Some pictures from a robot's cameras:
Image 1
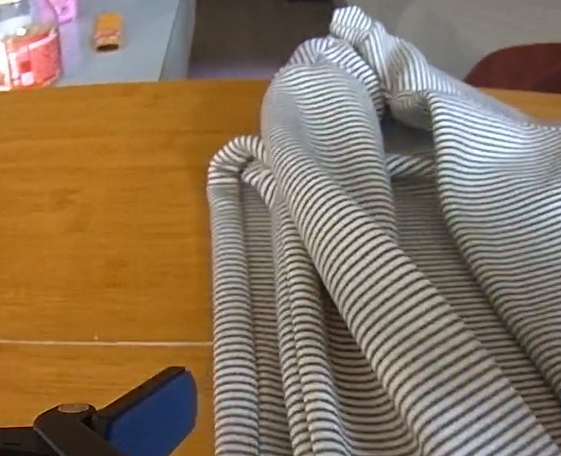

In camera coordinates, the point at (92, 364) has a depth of 23 centimetres.
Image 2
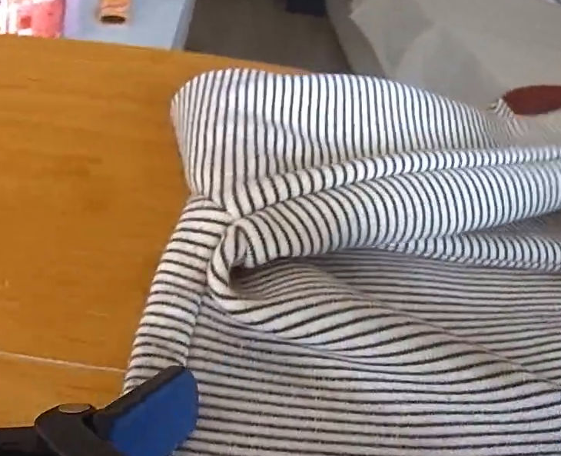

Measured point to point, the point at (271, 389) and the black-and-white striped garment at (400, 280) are 7 centimetres apart.
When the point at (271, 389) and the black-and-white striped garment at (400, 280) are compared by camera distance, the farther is the black-and-white striped garment at (400, 280).
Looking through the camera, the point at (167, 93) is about 33 centimetres away.
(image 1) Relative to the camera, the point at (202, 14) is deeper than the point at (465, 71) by 133 centimetres.
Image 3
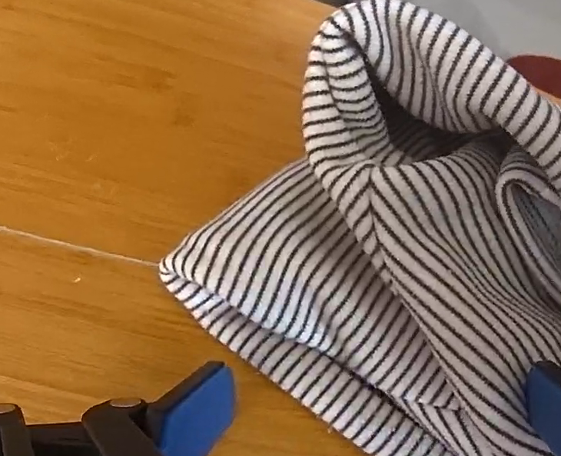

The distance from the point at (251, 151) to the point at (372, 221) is 11 centimetres.
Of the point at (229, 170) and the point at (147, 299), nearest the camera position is the point at (147, 299).
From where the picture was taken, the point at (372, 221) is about 14 centimetres away.
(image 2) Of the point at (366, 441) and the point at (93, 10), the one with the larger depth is the point at (93, 10).
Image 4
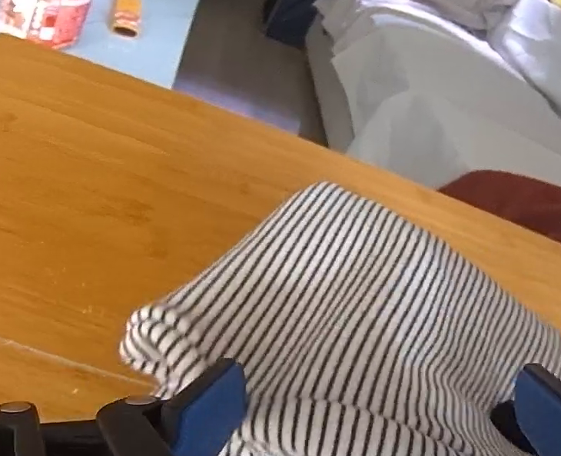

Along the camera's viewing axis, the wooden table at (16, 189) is 27 centimetres out.
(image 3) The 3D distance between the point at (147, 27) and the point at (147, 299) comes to 17 centimetres.
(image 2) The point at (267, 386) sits 16 centimetres from the camera.
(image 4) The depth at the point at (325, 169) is 43 centimetres.
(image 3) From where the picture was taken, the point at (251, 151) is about 25 centimetres away.
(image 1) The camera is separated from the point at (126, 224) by 31 centimetres.
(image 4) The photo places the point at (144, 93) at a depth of 41 centimetres.
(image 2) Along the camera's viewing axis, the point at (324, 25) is 221 centimetres out.
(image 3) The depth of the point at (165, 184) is 22 centimetres.
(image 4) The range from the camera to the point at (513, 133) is 111 centimetres.
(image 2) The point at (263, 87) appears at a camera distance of 25 centimetres.
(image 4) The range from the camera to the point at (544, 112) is 141 centimetres.
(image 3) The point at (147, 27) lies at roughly 29 centimetres from the camera.
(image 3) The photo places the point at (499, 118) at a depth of 13 centimetres.
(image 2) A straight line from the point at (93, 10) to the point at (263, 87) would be 62 centimetres long.
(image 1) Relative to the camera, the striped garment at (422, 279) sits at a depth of 20 centimetres.
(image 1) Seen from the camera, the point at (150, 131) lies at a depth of 39 centimetres.
